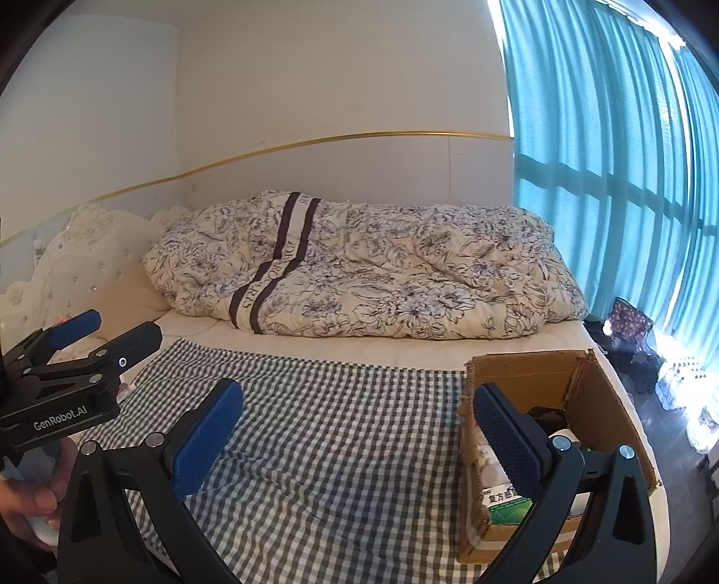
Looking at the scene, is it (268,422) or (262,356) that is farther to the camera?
(262,356)

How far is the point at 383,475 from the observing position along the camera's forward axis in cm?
37.5

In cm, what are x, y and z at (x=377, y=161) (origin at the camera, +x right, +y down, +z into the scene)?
(9.2, -69.3, 125.1)

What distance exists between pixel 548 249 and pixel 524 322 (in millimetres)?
334

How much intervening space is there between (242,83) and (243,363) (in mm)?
1620

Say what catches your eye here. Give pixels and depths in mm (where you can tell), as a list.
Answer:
- torn cardboard box (557, 382): 372 mm
- green-and-white medicine box (505, 500)

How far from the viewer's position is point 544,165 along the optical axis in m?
1.09

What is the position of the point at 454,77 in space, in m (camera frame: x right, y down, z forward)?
(0.464, -1.091, 0.959)

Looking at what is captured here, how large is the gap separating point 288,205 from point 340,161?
429 mm

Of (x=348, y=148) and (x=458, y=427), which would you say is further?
(x=348, y=148)

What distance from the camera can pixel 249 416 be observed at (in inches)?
19.94

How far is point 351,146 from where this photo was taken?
4.075 feet

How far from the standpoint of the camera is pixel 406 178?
1.26 m

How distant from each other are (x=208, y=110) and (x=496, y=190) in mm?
1803

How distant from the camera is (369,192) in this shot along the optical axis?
1326mm

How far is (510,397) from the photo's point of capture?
1.331 ft

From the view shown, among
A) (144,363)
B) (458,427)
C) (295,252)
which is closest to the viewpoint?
(458,427)

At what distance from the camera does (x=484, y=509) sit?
0.18 meters
